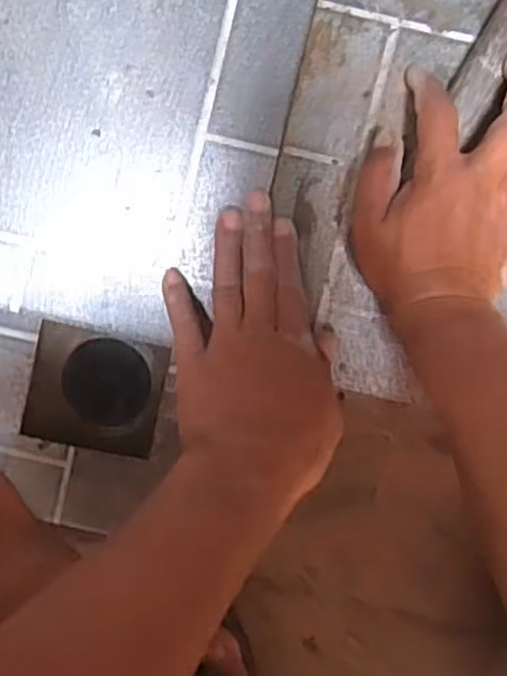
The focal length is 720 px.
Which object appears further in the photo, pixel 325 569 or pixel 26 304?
pixel 325 569

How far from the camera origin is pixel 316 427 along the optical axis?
0.425 m

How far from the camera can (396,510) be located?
66.4 cm

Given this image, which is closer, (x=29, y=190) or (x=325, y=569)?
(x=29, y=190)

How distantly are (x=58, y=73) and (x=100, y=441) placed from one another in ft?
1.011

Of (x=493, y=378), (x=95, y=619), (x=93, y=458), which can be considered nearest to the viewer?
(x=95, y=619)

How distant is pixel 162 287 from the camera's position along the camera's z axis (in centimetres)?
50.0

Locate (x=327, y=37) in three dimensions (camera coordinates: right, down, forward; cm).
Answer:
(5.1, -20.6, 47.3)

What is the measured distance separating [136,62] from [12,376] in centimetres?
28.6

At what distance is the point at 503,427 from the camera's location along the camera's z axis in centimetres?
36.7

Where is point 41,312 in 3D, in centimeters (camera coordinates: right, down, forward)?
(-15.2, -1.9, 51.2)

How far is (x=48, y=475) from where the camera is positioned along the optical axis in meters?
0.634

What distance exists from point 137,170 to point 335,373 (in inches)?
7.86

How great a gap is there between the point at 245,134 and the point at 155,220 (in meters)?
0.087

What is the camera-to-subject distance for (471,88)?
0.457 meters

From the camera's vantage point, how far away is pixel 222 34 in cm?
47.1

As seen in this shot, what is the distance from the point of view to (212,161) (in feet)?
1.604

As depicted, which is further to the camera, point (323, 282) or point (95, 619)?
point (323, 282)

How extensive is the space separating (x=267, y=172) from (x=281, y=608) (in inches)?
15.39

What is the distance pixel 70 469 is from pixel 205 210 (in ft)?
0.884

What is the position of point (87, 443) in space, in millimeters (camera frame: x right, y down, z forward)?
(-141, 87, 627)

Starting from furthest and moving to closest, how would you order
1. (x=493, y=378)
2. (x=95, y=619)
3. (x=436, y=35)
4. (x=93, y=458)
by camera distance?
(x=93, y=458) → (x=436, y=35) → (x=493, y=378) → (x=95, y=619)

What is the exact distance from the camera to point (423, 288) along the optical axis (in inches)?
17.31
